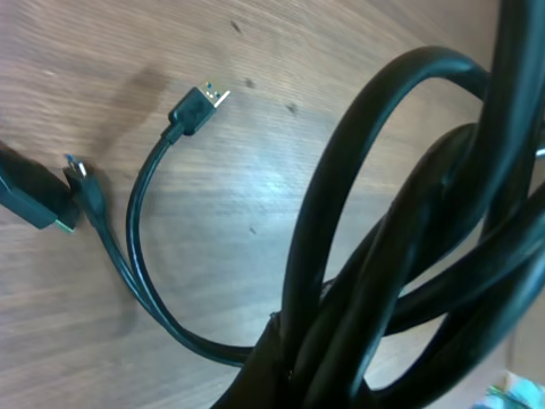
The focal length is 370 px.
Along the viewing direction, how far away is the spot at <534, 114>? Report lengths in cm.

The camera is 6 cm from the spot at <534, 114>.

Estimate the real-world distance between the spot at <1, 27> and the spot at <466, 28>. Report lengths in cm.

About 43 cm.

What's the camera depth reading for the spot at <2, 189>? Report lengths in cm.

Approximately 15 cm.

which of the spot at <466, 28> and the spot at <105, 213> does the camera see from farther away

The spot at <466, 28>.

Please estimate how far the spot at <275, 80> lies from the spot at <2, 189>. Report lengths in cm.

16 cm or so.

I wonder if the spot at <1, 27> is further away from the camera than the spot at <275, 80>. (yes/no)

No

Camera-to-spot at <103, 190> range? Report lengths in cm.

Close to 18 cm.

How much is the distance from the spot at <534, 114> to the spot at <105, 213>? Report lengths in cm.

Looks like 18 cm.

